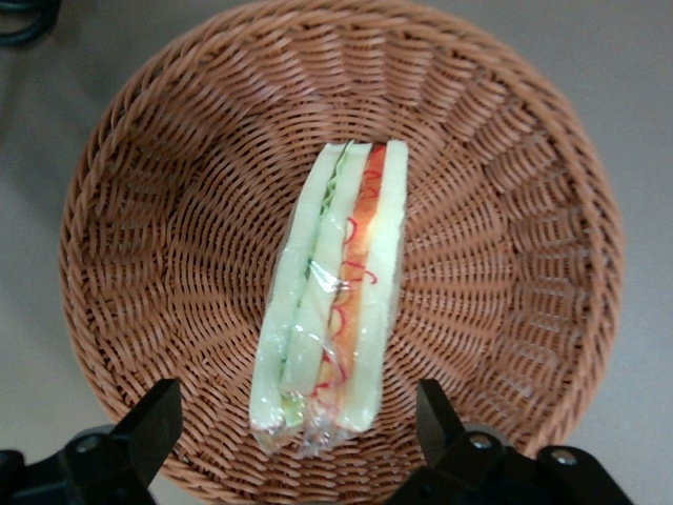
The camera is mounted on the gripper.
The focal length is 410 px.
Looking through the camera, the basket at pixel (x=158, y=158) is about 23.2 centimetres away.
The distance separating the basket at pixel (x=158, y=158) and the sandwich at pixel (x=334, y=289) is roughly 13.8 centimetres.
The picture puts pixel (x=8, y=346) at a depth of 29.3 centimetres.
The distance between the camera and the sandwich at pixel (x=334, y=289) comes out to 16.9 centimetres.
The straight-line distance between pixel (x=280, y=351) and pixel (x=523, y=242) is 15.7 centimetres.
